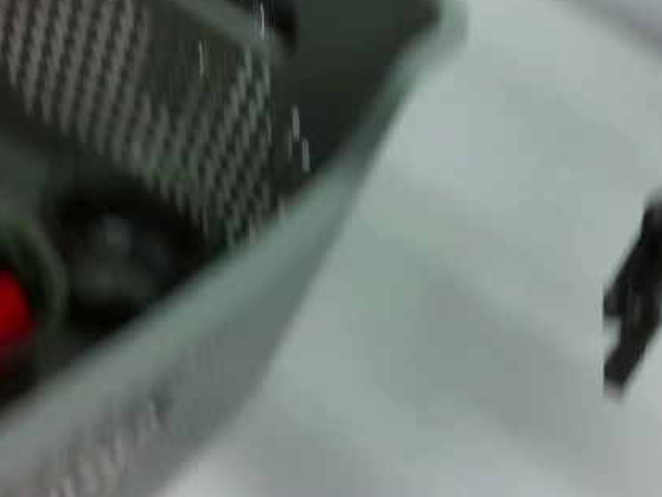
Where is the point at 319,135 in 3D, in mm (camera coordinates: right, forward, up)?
(-5, 396, 46)

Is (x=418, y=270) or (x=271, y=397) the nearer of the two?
(x=271, y=397)

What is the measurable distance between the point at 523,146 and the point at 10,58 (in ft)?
1.082

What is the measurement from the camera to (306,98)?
392mm

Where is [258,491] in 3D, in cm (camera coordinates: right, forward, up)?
(-2.9, 38.6, -9.7)

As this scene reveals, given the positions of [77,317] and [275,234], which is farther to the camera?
[77,317]

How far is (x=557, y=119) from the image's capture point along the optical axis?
678 millimetres

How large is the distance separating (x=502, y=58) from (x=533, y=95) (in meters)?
0.044

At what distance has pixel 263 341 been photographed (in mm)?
367

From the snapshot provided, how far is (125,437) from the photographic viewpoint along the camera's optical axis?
26.9 centimetres

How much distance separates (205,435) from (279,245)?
13.9cm

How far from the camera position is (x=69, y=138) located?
18.42 inches

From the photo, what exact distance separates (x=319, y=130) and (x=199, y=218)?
8.3 centimetres

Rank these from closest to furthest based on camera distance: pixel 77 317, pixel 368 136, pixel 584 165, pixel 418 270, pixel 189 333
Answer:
pixel 189 333 → pixel 368 136 → pixel 77 317 → pixel 418 270 → pixel 584 165

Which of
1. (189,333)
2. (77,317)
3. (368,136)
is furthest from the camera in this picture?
(77,317)

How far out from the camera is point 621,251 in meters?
0.587

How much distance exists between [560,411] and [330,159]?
0.178 metres

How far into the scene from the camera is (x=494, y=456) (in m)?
0.439

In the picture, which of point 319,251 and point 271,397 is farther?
point 271,397

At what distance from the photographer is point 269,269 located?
262mm

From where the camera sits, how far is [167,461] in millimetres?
334

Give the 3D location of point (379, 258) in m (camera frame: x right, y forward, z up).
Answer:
(0.026, 0.512, -0.005)

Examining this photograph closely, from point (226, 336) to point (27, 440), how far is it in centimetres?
11.0
